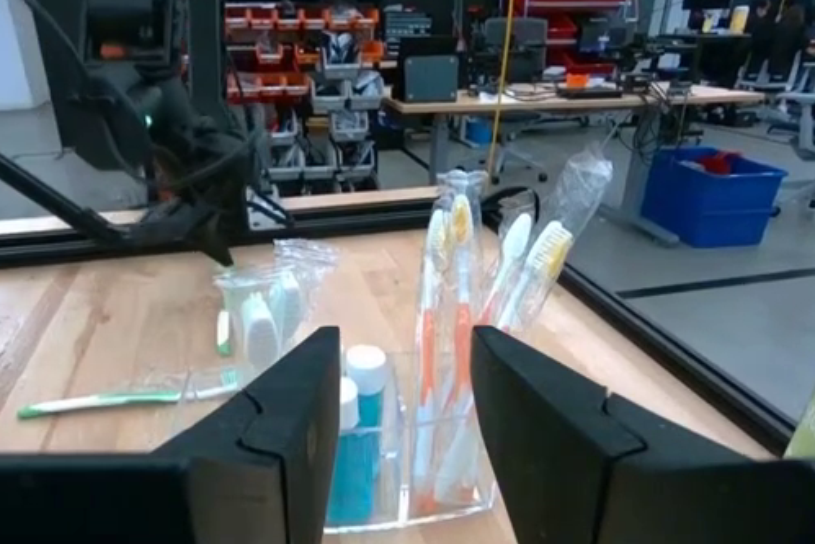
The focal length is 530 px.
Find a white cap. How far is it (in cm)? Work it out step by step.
Location: (363, 358)
Edge pixels: (365, 344), (369, 395)
Size in pixels = √((369 − 365)² + (395 − 344)²) = 51 px
Physical size ≈ 3.0 cm
Depth = focal length × physical size / size in pixels = 530 × 3.0 / 51 = 31.2 cm
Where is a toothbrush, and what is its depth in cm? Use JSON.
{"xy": [516, 239], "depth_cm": 33.2}
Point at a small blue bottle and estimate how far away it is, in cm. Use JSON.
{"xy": [348, 508], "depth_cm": 30.3}
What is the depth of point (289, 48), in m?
2.244
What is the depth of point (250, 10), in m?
2.145
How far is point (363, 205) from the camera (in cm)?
77.9
